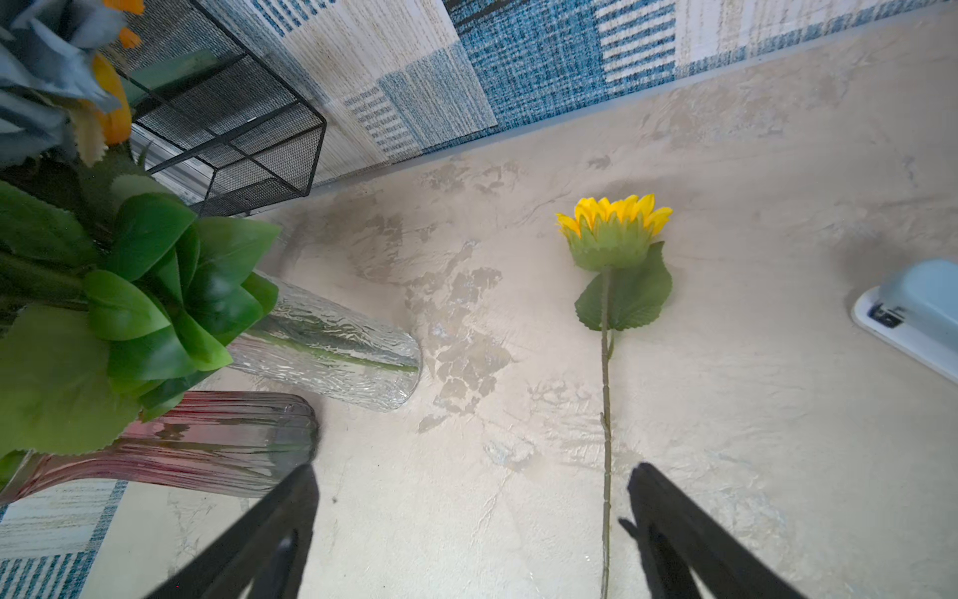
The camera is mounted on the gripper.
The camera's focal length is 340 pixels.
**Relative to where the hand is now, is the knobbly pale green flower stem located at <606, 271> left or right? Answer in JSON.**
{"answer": "right"}

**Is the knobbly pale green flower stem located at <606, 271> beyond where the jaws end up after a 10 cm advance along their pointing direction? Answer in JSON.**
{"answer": true}

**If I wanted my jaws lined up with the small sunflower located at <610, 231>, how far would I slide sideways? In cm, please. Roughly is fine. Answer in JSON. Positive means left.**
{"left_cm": -11}

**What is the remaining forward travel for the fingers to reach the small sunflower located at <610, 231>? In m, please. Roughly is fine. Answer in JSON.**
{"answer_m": 0.20}

